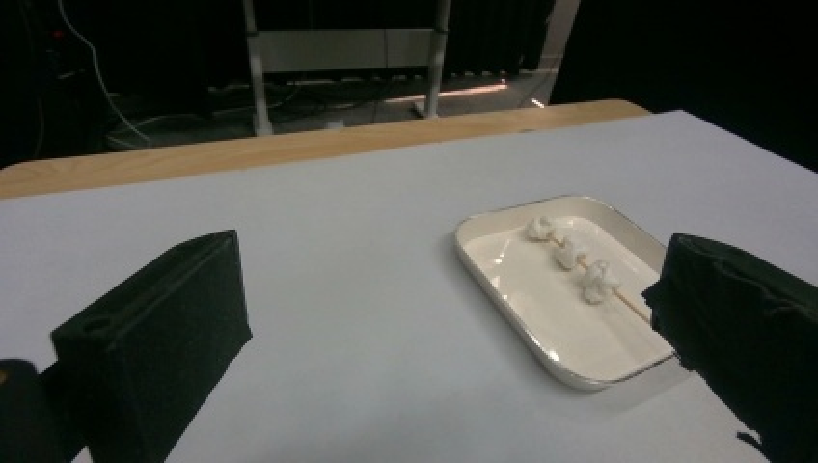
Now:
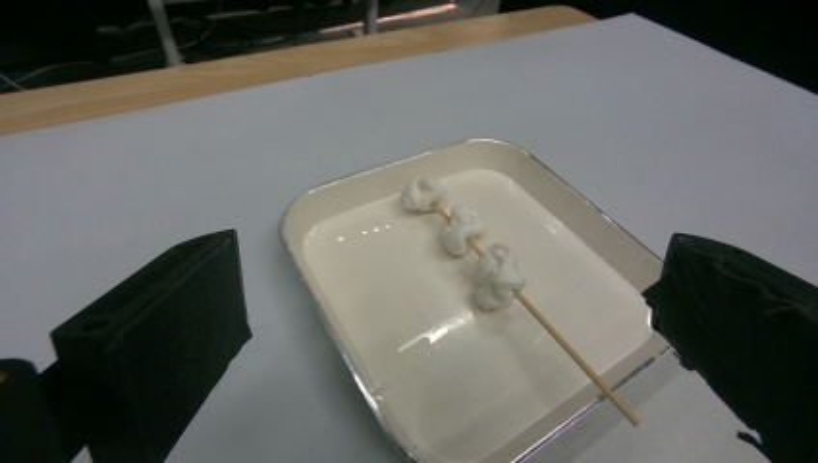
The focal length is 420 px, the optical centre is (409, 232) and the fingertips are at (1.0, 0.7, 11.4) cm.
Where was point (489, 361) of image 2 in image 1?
[597, 333]
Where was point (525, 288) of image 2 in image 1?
[621, 288]
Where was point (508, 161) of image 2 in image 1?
[596, 212]
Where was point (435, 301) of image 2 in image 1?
[555, 296]
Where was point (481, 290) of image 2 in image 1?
[588, 290]
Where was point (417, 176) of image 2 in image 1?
[538, 215]
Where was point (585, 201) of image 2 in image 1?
[655, 241]
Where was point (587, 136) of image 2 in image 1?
[652, 200]
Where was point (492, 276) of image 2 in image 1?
[598, 279]
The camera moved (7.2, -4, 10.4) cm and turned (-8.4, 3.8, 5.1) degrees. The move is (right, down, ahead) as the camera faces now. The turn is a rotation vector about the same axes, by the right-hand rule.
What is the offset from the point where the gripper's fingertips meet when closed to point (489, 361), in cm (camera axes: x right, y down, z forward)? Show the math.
Same point in image 1: (597, 333)
Lens distortion: small
Without the rotation = (597, 333) rotated by (8.4, -3.8, -5.1) degrees = (566, 253)
Shift in y = 253 − 361 = -108 px
Pixels from centre = 253 − 232 = 21 px
Depth = (focal length × move down − pixels from centre × move ahead) ÷ shift = (420 × (-4) − 21 × 10.4) ÷ (-108) = (-1680 − 218.4) ÷ (-108) = -1898.4 ÷ (-108) = 17.6 cm
Right of the camera = (x − centre x) × depth ÷ focal length = (489 − 409) × 17.6 ÷ 420 = 3.4 cm
Down from the camera = (y − centre y) × depth ÷ focal length = (361 − 232) × 17.6 ÷ 420 = 5.4 cm
From the fingertips = (right, down, depth) − fingertips = (3.4, 5.4, 17.6) − (1.0, 0.7, 11.4) = (2.4, 4.7, 6.2) cm
Would closing now pinch that exact spot? no
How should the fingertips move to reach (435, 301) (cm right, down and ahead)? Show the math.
Same point in image 1: (555, 296)
Lens distortion: small
Without the rotation = (555, 296) rotated by (8.4, -3.8, -5.1) degrees = (525, 222)
Shift in x = 525 − 435 = 90 px
Pixels from centre = 525 − 409 = 116 px
Depth = (focal length × move right − pixels from centre × move ahead) ÷ shift = (420 × 7.2 − 116 × 10.4) ÷ 90 = (3024 − 1206.4) ÷ 90 = 1817.6 ÷ 90 = 20.2 cm
Right of the camera = (x − centre x) × depth ÷ focal length = (435 − 409) × 20.2 ÷ 420 = 1.3 cm
Down from the camera = (y − centre y) × depth ÷ focal length = (301 − 232) × 20.2 ÷ 420 = 3.3 cm
From the fingertips = (right, down, depth) − fingertips = (1.3, 3.3, 20.2) − (1.0, 0.7, 11.4) = (0.3, 2.6, 8.8) cm
Would closing now pinch that exact spot? no
